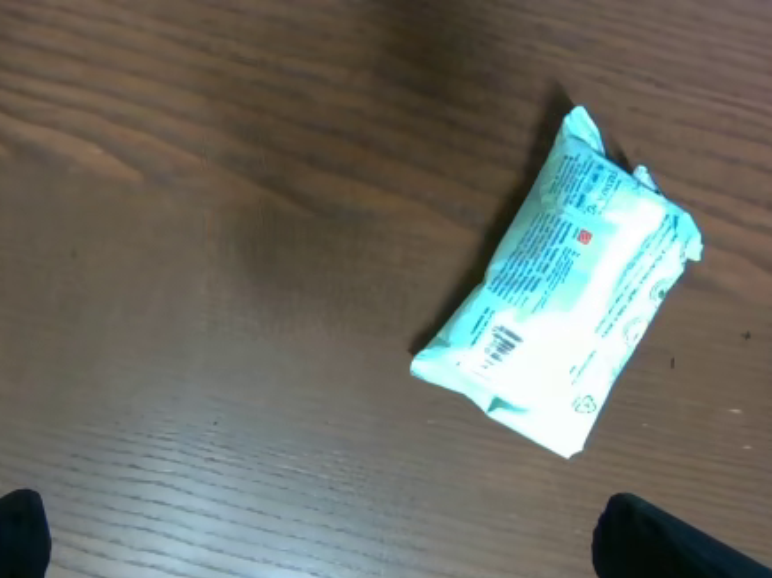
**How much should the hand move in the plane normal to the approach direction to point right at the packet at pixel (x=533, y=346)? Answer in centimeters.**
You'd move 9.0 centimeters right and 4.2 centimeters down.

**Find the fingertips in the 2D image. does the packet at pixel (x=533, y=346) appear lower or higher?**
The packet at pixel (x=533, y=346) is higher in the 2D image.

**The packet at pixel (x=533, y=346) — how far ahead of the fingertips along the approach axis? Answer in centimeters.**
Around 13.9 centimeters forward.

